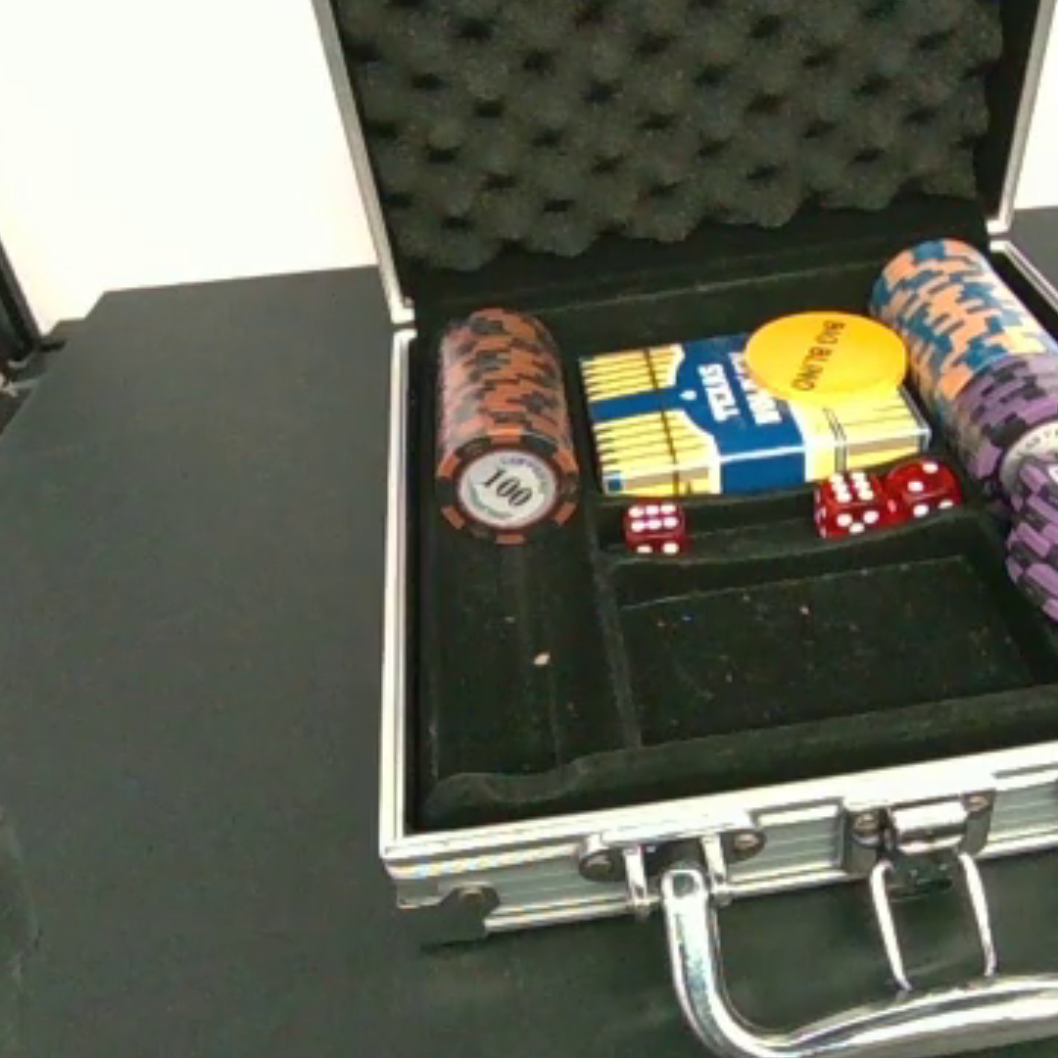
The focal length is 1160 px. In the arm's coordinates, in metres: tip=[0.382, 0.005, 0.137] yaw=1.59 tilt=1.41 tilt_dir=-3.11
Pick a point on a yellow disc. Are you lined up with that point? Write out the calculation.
Yellow disc: at (821, 357)
Going straight down, the gripper lands: below the picture
Gap right in the picture ≈ 0.069 m
Gap up in the picture ≈ 0.247 m
Picture right, in the arm's axes = (cos(yaw), sin(yaw)) = (cos(1.59), sin(1.59)) = (-0.019, 1.000)
Picture up, in the arm's axes = (-sin(yaw), cos(yaw)) = (-1.000, -0.019)
Move = gap right × picture right + gap up × picture up = 0.069 × (-0.019, 1.000) + 0.247 × (-1.000, -0.019) = (-0.248, 0.064) m
New position = tip + move = (0.382, 0.005) + (-0.248, 0.064) = (0.134, 0.069) m
Distance to move = √((-0.248)² + 0.064²) = 0.256 m
Lined up (within 0.02 m)? 0.256 ≥ 0.02, so no
